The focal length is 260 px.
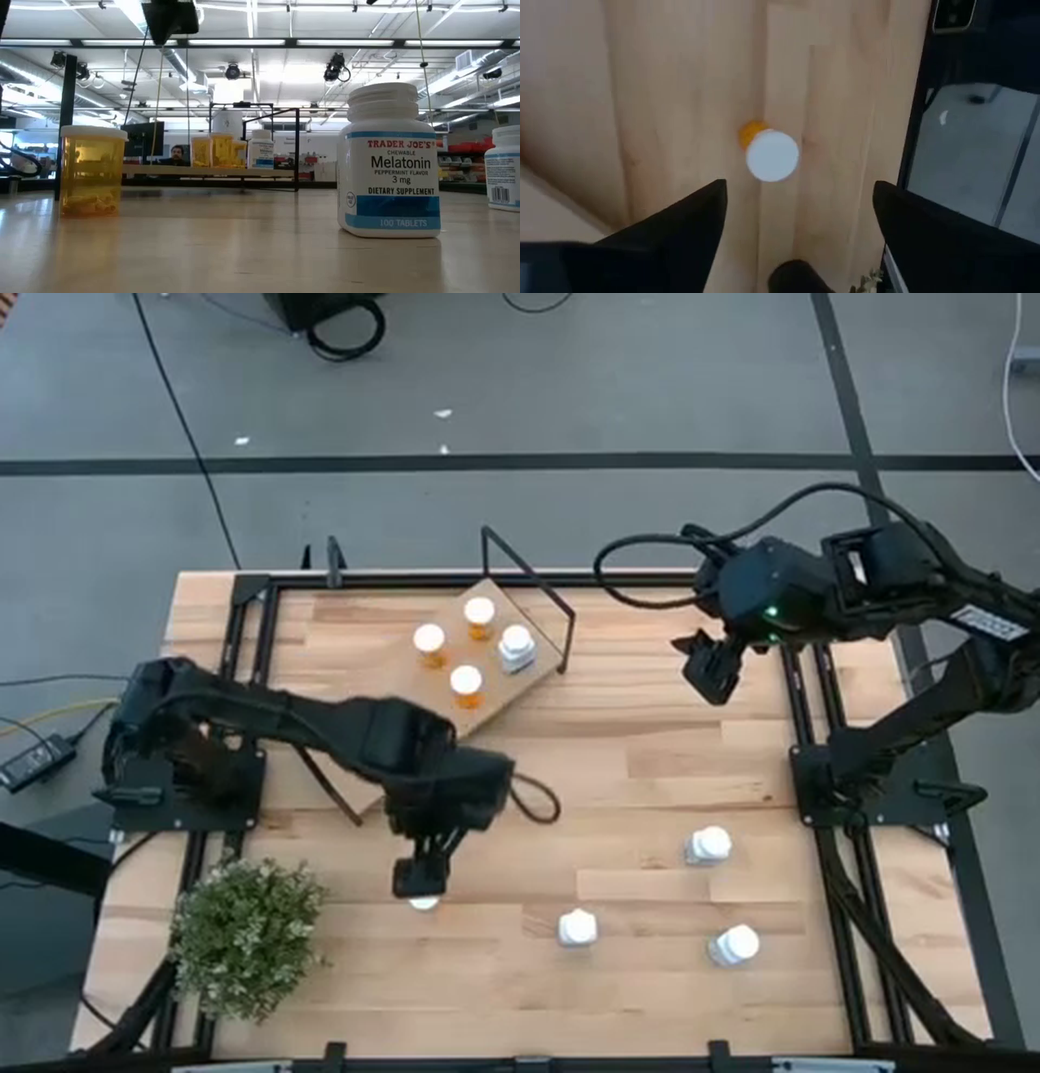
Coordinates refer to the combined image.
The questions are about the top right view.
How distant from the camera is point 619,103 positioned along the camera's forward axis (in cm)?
23.2

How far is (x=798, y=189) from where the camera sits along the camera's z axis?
0.319m

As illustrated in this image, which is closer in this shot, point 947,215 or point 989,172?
point 947,215

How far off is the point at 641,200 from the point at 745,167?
0.109 metres

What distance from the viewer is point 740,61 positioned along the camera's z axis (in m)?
0.255

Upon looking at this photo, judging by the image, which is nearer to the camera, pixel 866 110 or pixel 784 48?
pixel 784 48

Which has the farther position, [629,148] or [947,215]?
[629,148]

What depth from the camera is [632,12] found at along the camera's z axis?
0.217 meters

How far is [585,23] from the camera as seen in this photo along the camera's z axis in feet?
0.685

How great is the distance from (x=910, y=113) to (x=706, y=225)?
330mm

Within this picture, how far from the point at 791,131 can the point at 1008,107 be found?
350 millimetres

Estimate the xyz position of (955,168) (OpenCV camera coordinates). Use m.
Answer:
(0.262, 0.030, 0.395)

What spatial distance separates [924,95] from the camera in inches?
13.31

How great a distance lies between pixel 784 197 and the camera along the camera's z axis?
0.316m

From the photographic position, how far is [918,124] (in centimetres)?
34.9

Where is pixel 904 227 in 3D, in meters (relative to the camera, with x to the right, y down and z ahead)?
(0.040, 0.026, 0.086)

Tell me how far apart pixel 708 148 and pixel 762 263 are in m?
0.167
